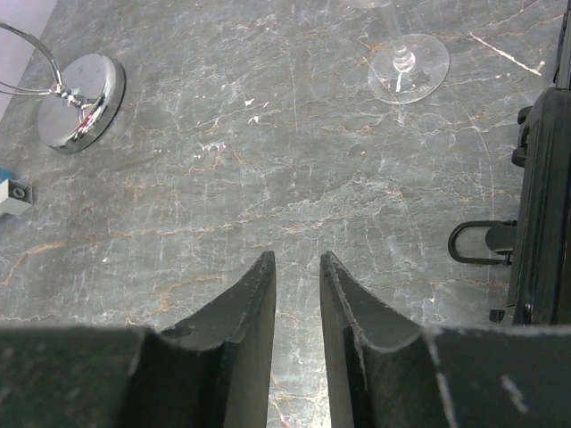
Between the spot at pixel column 539, row 296 and the spot at pixel column 86, row 166, what's closest to the camera? -> spot at pixel column 539, row 296
Between the spot at pixel column 55, row 140 and the spot at pixel column 210, row 201, what's closest to the camera? -> spot at pixel column 210, row 201
Between the spot at pixel column 235, row 210 and the spot at pixel column 490, row 141, what's closest to the camera? -> spot at pixel column 490, row 141
Give the depth of the spot at pixel column 301, row 33 relative to the camera. In m, please. -> 0.392
Straight-line distance, the spot at pixel column 210, row 201 to the spot at pixel column 301, row 33, in m? -> 0.194
I need the actual distance from the spot at pixel column 490, row 141 to the spot at pixel column 539, row 296, not the on-screen one. In m, please. -> 0.150
